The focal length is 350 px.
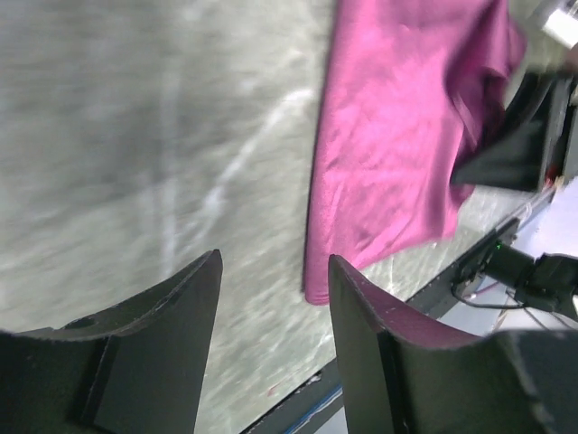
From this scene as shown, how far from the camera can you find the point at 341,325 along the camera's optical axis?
0.372 feet

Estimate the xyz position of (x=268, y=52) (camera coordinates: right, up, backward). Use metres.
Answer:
(-0.010, 0.090, -0.190)

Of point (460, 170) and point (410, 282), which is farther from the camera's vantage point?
point (410, 282)

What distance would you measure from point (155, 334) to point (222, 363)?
0.733 feet

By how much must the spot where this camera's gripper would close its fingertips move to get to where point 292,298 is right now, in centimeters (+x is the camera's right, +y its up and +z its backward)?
(1.0, -5.0, -15.4)

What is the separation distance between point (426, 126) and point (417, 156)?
0.093 ft

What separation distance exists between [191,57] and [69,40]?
0.050 metres

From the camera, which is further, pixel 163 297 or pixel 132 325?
pixel 163 297

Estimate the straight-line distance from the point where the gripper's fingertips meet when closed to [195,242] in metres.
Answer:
0.081

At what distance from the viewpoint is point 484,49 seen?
0.970ft

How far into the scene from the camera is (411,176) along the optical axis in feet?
1.099

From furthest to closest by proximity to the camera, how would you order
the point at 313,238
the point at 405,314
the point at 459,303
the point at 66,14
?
1. the point at 459,303
2. the point at 313,238
3. the point at 66,14
4. the point at 405,314

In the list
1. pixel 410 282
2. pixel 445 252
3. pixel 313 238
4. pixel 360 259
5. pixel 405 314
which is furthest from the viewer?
pixel 445 252

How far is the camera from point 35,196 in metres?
0.149

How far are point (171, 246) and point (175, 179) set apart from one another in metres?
0.041

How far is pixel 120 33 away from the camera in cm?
14.3

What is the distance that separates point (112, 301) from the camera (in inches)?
7.65

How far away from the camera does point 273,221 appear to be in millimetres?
248

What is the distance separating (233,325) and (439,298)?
40.3cm

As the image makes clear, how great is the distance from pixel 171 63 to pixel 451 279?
0.527 meters

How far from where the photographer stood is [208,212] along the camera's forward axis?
21.0cm

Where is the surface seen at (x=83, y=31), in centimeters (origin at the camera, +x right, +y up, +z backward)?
(-7.9, 7.3, -13.6)

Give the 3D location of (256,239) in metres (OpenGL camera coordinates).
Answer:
(-0.021, -0.014, -0.245)

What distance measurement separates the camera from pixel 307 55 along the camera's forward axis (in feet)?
0.676

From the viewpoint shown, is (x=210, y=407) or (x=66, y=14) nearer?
(x=66, y=14)

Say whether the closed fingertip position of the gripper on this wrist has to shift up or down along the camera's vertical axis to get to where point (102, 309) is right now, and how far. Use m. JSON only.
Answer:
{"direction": "down", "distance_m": 0.032}

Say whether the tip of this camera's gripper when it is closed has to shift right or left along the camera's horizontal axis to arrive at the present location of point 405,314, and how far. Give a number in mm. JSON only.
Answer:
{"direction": "right", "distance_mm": 34}
